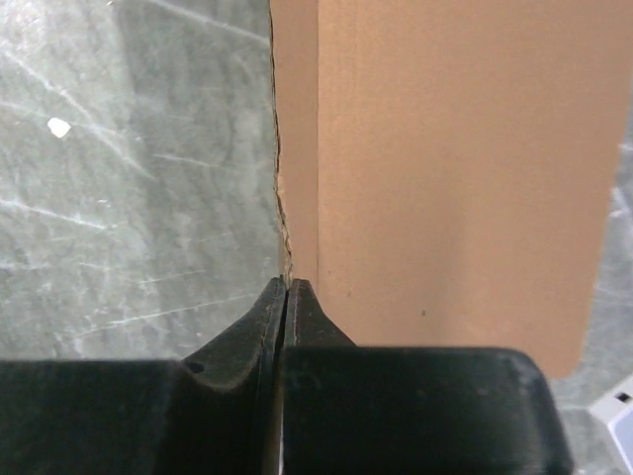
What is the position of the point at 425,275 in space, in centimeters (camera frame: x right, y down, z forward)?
(5.8, 2.0, 23.0)

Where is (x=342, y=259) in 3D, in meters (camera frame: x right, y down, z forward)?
(0.013, 0.011, 0.218)

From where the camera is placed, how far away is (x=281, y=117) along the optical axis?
213 mm

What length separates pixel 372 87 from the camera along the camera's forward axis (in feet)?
0.664

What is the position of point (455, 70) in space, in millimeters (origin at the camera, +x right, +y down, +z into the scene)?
(67, -80, 207)

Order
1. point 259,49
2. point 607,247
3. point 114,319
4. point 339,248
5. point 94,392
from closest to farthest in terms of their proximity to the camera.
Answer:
1. point 94,392
2. point 339,248
3. point 259,49
4. point 114,319
5. point 607,247

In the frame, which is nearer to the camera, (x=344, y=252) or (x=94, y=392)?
(x=94, y=392)

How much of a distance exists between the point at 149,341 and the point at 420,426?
10.56 inches

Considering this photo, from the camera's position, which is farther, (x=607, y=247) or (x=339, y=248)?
(x=607, y=247)

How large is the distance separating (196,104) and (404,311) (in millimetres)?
161

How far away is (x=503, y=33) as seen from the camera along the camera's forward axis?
8.17 inches

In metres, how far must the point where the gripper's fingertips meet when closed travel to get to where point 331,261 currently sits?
0.071

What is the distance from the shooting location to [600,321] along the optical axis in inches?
14.18

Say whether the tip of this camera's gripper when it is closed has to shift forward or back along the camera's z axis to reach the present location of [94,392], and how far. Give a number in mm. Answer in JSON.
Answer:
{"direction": "back", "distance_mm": 118}

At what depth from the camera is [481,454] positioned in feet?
0.097

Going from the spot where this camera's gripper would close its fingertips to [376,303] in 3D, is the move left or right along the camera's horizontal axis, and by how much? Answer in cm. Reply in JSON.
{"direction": "right", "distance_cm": 4.0}

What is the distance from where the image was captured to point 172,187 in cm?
24.6

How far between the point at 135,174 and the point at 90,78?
54 mm

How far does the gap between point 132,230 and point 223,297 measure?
69 millimetres

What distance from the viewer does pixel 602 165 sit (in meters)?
0.237

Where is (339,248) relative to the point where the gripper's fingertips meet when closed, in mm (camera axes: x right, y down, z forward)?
(20, -12, 68)

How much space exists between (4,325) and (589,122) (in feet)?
1.136

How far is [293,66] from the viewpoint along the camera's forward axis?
0.679ft

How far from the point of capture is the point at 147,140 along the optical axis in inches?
9.29

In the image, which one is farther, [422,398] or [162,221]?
[162,221]

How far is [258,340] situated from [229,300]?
0.628ft

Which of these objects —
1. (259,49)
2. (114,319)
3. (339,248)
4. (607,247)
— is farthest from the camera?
(607,247)
